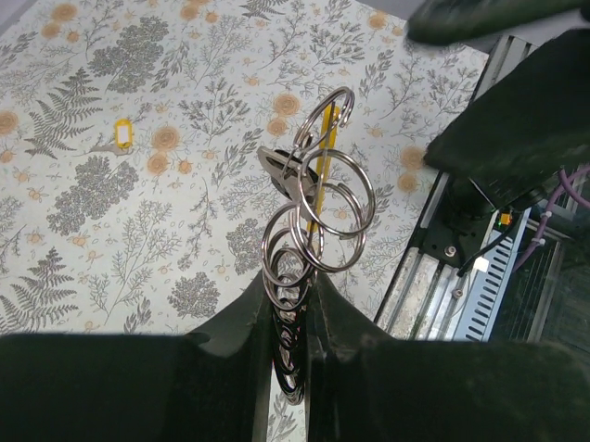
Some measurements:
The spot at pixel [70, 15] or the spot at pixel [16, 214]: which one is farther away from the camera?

the spot at pixel [70, 15]

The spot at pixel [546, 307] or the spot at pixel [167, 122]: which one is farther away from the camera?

the spot at pixel [546, 307]

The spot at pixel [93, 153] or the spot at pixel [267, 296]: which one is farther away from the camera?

the spot at pixel [93, 153]

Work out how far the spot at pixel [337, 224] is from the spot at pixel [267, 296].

Around 38.0 centimetres, point to point.

